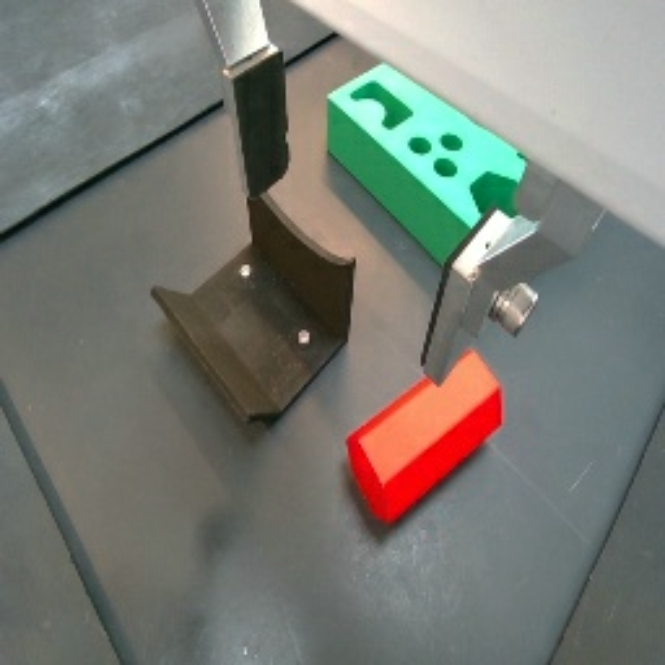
- What distance separates the spot at pixel (74, 66) from the camera? [mm]
- Approx. 410 millimeters.
- How far apart are the spot at pixel (455, 390) and the spot at pixel (201, 118) in real space, point to point? [mm]
- Approx. 383 millimeters.
- how far away is the spot at pixel (455, 390) from the camera in this shot
[mm]
- Approx. 273 millimeters.
